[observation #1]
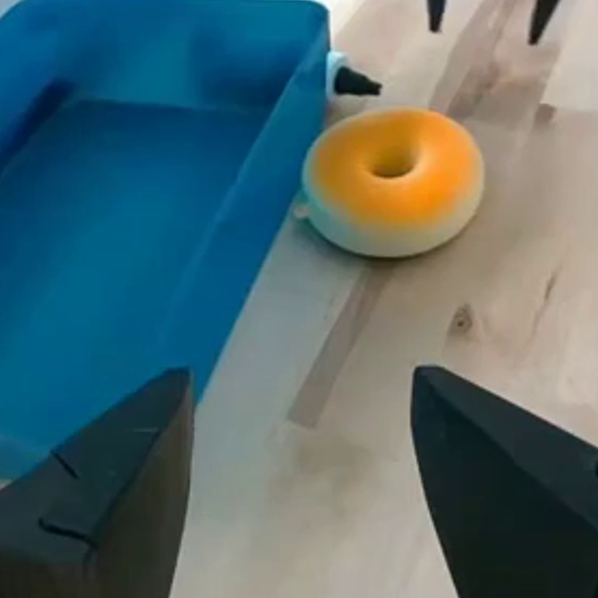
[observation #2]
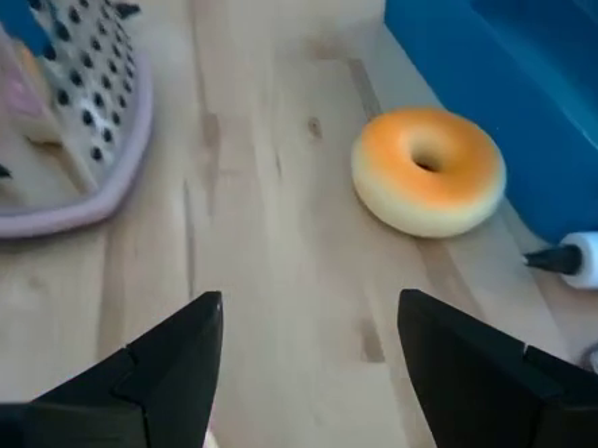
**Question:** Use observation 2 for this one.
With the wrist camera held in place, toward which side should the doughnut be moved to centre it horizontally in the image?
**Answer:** Left.

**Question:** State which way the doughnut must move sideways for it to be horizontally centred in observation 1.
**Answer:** Left.

